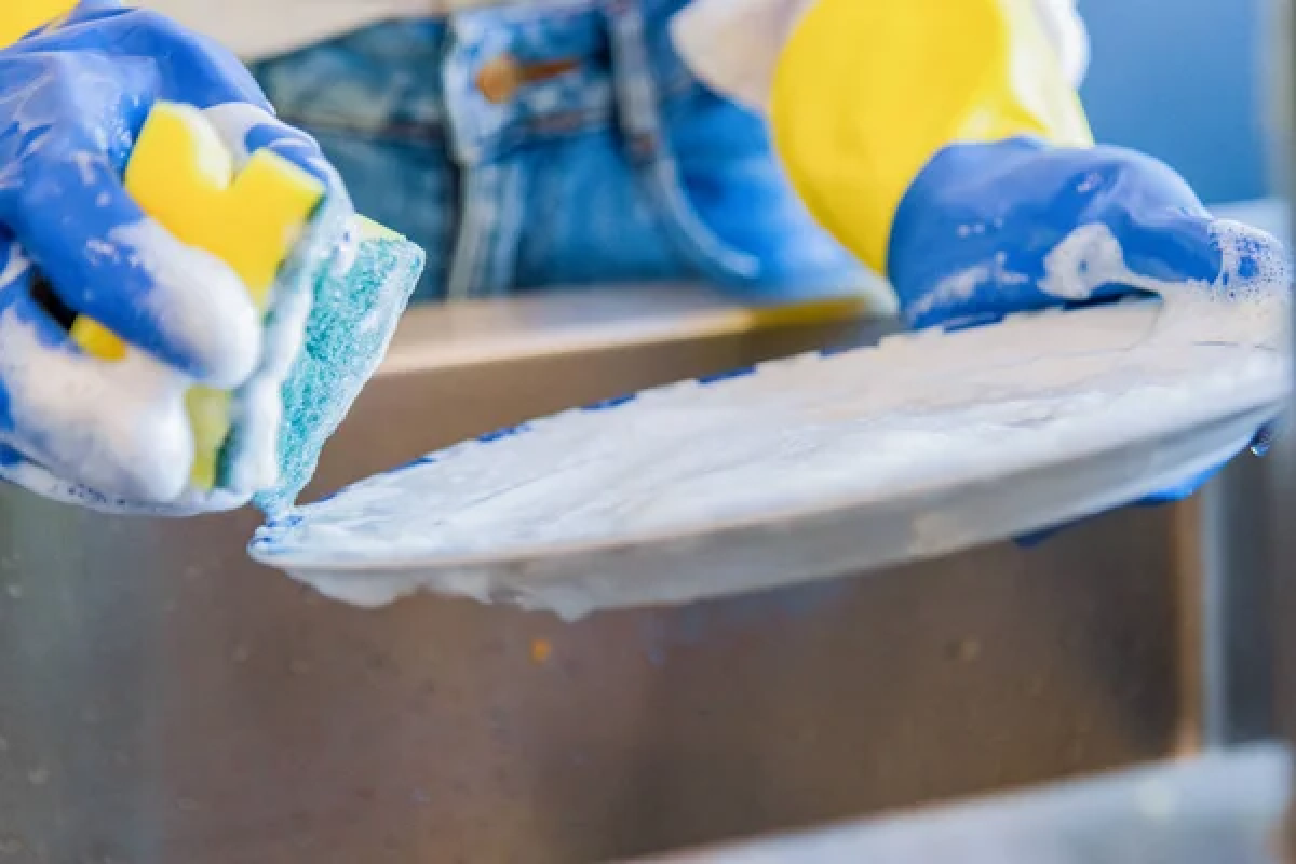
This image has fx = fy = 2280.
Find the distance between the yellow sponge at column 219, row 230 and the camera.
50.5 cm

depth of the white ceramic plate at column 804, row 465
55.3 cm

What distance separates the cleaning sponge at column 279, row 286 from the camera?
50.9 cm

The blue rubber glove at column 1040, row 212 or the blue sponge scrubber at column 340, row 353, which one's closer?
the blue sponge scrubber

Which lies at a shorter distance from the camera: point column 1130, row 735 or point column 1143, row 279?
point column 1143, row 279

Guess how far point column 446, row 46 is from the lens.
88.8 cm

how far away is point column 532, row 29 from the camera in this shot
88.3 cm

